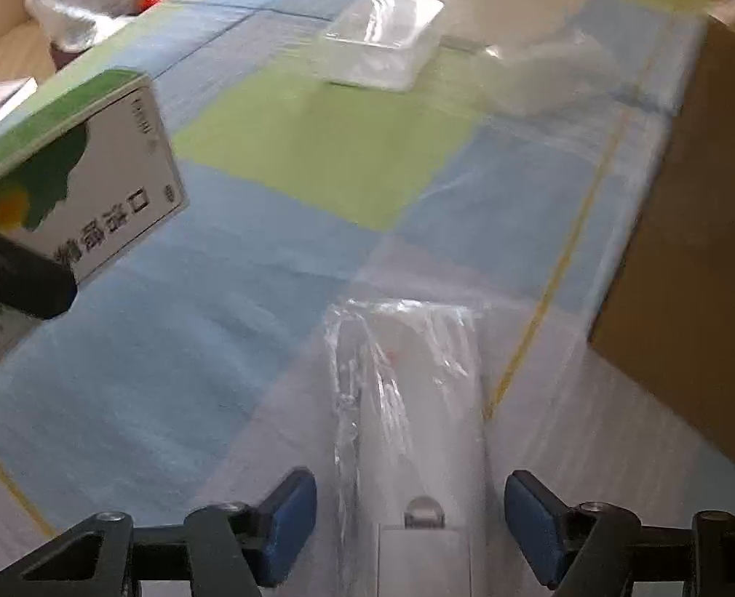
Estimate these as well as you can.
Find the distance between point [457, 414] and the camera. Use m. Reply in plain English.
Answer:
Its depth is about 0.149 m.
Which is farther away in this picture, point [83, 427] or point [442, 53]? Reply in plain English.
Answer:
Point [442, 53], it's more distant.
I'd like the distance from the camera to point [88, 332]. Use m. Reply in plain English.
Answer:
About 0.213 m.
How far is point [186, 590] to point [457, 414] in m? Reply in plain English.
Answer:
The distance is about 0.101 m.
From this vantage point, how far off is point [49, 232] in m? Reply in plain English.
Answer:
I'd estimate 0.149 m.
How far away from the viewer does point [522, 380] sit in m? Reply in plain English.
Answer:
Its depth is about 0.185 m.
